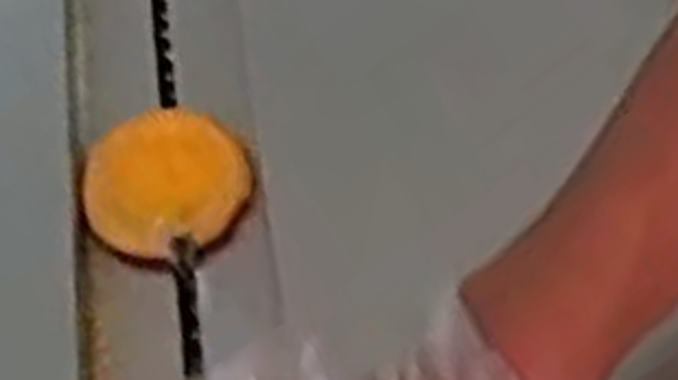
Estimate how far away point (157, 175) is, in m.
0.654
